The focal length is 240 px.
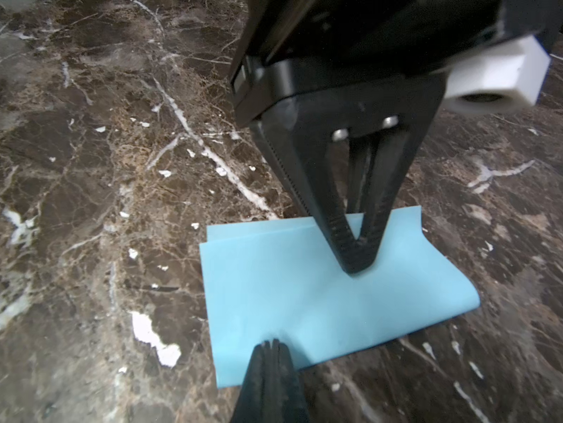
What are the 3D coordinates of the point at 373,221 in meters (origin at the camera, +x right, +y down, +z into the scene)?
(0.038, 0.004, 0.102)

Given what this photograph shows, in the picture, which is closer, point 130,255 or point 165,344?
point 165,344

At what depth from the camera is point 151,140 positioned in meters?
0.17

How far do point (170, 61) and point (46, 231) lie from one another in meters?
0.19

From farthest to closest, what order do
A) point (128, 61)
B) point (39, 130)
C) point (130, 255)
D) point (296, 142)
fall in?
point (128, 61) → point (39, 130) → point (130, 255) → point (296, 142)

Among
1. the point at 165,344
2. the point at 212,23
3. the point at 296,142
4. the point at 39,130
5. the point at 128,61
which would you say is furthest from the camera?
the point at 212,23

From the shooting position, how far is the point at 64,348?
9.3 centimetres

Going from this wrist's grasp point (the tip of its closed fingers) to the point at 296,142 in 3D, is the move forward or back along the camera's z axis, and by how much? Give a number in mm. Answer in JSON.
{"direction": "back", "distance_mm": 18}

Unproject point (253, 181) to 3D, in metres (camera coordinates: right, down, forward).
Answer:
(-0.019, -0.018, 0.154)

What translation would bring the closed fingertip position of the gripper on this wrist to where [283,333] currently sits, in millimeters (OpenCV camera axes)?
(6, -3, 10)

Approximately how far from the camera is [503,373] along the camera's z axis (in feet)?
0.35

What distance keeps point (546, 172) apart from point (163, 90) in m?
0.31

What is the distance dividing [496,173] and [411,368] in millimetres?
151

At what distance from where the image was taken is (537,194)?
171 mm

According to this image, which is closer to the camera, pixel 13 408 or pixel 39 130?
pixel 13 408

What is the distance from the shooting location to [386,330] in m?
0.11

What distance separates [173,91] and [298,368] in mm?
217

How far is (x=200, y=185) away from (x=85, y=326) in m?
0.09

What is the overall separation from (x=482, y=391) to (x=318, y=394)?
0.07 metres

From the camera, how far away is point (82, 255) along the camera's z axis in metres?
0.12

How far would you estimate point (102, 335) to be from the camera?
9.7cm

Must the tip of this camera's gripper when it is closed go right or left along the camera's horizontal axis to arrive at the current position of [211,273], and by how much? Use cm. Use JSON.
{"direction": "left", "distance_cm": 2.8}

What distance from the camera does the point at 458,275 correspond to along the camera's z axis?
12.7cm

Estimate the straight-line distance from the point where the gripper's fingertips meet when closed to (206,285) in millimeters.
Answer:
39

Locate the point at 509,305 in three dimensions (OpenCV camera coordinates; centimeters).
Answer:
(11.4, 4.4, 12.5)

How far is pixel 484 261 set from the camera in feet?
0.45

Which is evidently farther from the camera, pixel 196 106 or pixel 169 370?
pixel 196 106
